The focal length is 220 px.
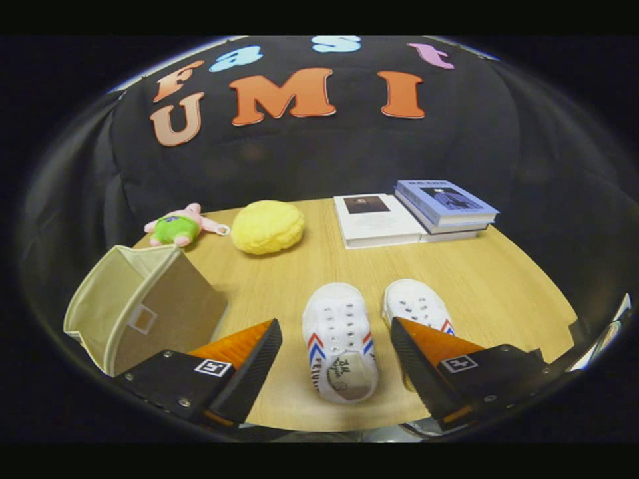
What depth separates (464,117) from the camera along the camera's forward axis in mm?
562

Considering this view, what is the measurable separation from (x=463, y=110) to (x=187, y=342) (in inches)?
41.51

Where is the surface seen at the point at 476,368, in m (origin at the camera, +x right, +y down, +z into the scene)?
(0.064, 0.062, 0.057)

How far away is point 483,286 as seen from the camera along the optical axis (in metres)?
0.30

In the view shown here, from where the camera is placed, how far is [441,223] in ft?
1.26

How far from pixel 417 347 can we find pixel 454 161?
859 mm

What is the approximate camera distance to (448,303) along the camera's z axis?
11.23 inches

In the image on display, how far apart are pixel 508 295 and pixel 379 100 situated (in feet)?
2.37

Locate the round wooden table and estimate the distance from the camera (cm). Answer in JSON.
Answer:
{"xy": [488, 279], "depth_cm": 31.3}

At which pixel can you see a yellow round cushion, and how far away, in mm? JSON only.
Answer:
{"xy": [267, 227], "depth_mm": 392}

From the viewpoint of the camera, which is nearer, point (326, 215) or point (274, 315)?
point (274, 315)

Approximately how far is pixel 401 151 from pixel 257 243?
612mm

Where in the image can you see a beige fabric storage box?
(138, 312)

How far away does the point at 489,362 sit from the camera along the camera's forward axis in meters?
0.06

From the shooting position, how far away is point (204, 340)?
0.23m

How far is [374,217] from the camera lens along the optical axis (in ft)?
1.67

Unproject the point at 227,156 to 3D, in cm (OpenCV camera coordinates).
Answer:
(-33.5, -34.5, 69.1)

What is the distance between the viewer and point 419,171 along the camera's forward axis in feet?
2.36

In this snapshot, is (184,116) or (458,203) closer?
(458,203)

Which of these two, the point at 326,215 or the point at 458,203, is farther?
the point at 326,215
